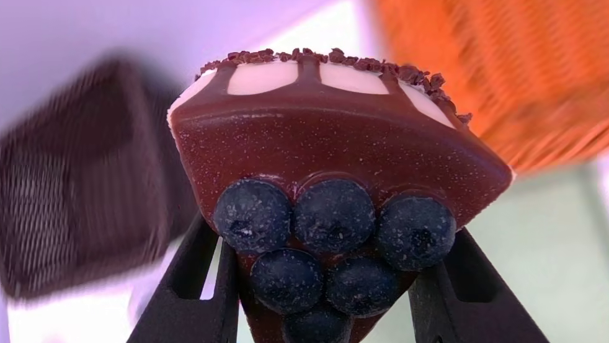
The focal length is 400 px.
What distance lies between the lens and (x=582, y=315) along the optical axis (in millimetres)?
262

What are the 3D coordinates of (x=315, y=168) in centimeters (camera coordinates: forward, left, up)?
(7.4, -0.2, 0.0)

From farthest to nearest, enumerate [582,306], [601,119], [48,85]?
[48,85]
[582,306]
[601,119]

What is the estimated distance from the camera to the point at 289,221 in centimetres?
7.7

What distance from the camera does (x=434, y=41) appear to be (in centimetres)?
28.9

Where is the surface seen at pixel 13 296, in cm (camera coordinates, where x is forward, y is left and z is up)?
(43.9, 33.7, -14.4)

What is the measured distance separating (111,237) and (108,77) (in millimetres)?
219

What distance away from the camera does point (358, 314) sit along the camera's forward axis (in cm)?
8.4

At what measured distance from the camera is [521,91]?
284 mm

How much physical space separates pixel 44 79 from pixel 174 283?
15.32 inches

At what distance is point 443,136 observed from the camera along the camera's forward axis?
71 mm

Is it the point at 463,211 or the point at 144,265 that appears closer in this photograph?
the point at 463,211

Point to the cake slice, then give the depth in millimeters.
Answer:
(329, 227), 72 millimeters

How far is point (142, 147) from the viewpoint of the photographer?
335 millimetres

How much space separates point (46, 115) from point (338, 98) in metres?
0.442

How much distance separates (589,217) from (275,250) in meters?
0.266

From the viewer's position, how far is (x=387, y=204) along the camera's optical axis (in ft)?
0.250

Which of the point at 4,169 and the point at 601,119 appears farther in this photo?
the point at 4,169
